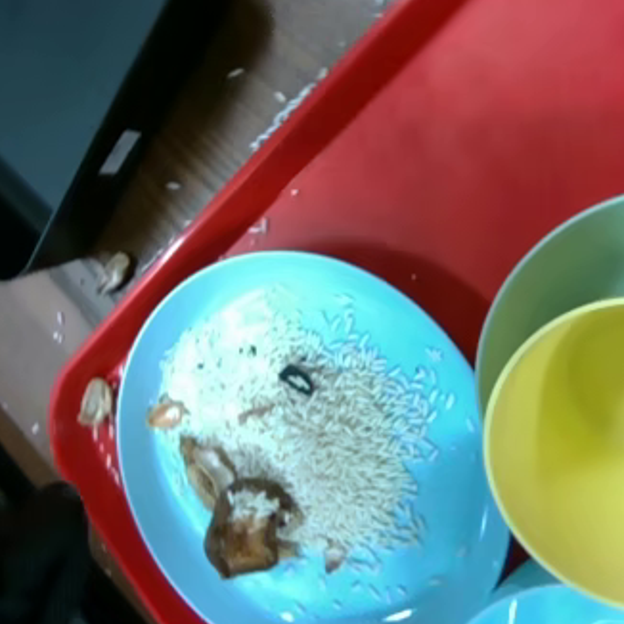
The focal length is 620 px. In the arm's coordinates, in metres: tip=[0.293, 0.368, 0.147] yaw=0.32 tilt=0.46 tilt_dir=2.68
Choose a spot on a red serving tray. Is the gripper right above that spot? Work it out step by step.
Red serving tray: at (550, 69)
Where the gripper would land: (495, 364)
Error right in the image ≈ 0.010 m
Error up in the image ≈ 0.099 m
Image right, in the arm's axes = (cos(yaw), sin(yaw)) = (cos(0.32), sin(0.32)) = (0.949, 0.315)
Image up, in the arm's axes = (-sin(yaw), cos(yaw)) = (-0.315, 0.949)
Move = error right × image right + error up × image up = 0.010 × (0.949, 0.315) + 0.099 × (-0.315, 0.949) = (-0.022, 0.097) m
Target = tip + move = (0.293, 0.368) + (-0.022, 0.097) = (0.271, 0.465) m
Length of the move = √((-0.022)² + 0.097²) = 0.099 m
Lined up (within 0.02 m)? 0.099 ≥ 0.02, so no
